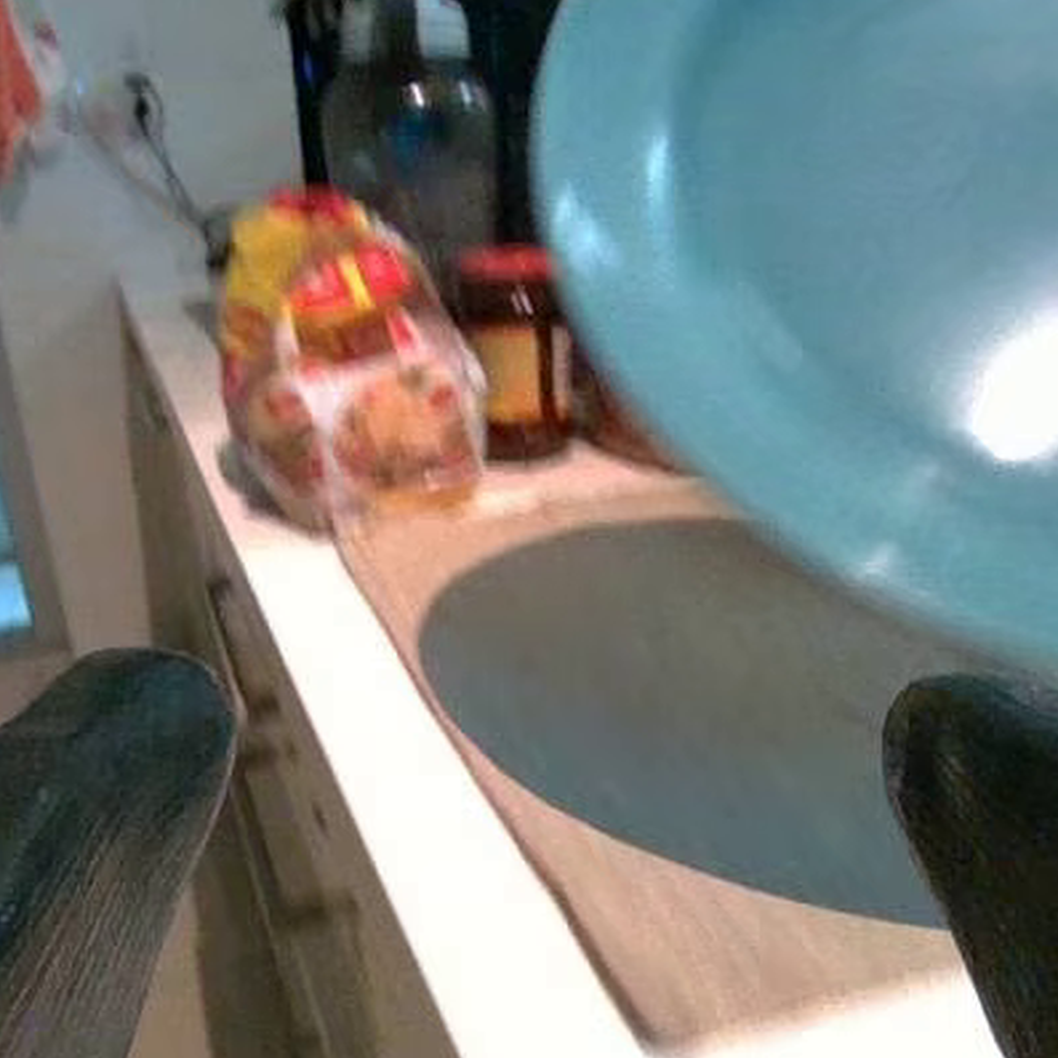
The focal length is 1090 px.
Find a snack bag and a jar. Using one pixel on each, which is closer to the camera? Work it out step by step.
Snack bag: at (350, 377), depth ≈ 46.8 cm
Jar: at (510, 313), depth ≈ 54.0 cm
Comparison: 46.8 < 54.0
Closer: snack bag
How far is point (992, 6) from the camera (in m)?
0.225
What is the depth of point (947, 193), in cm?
22.6
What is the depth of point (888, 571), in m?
0.199
